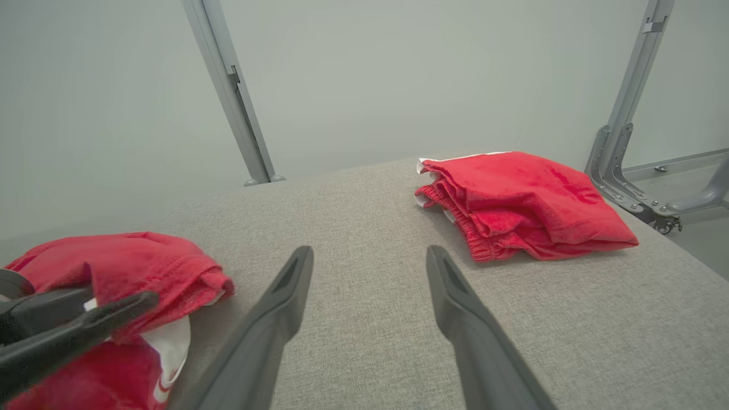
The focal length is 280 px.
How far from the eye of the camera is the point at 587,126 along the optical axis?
795 mm

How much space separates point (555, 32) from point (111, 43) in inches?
37.97

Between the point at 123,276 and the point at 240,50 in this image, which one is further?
the point at 240,50

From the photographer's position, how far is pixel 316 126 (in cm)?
69.7

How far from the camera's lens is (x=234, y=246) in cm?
29.0

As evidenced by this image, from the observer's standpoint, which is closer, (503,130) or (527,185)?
(527,185)

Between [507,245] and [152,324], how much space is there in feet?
0.786

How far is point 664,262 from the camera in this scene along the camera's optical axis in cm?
22.2

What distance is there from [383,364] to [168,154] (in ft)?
2.481

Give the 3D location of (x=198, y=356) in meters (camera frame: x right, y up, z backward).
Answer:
(-0.115, -0.090, -0.195)

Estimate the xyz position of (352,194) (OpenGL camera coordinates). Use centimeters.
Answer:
(-1.5, 4.3, -36.3)

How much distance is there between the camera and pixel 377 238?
0.278 m

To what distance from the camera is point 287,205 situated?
357 mm

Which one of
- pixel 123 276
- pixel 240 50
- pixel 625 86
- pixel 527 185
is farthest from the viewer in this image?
pixel 625 86

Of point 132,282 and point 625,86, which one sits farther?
point 625,86

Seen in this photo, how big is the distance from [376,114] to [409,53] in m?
0.147

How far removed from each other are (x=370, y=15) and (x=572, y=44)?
0.497 meters

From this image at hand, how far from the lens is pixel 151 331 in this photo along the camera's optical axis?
0.159 metres

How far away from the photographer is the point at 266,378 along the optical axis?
0.065 meters

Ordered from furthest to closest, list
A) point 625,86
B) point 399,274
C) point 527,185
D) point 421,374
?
1. point 625,86
2. point 527,185
3. point 399,274
4. point 421,374

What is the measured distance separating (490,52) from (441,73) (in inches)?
4.82

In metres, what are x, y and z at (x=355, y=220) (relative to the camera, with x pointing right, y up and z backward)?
(-0.009, 0.008, -0.307)

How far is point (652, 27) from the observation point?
0.644 metres
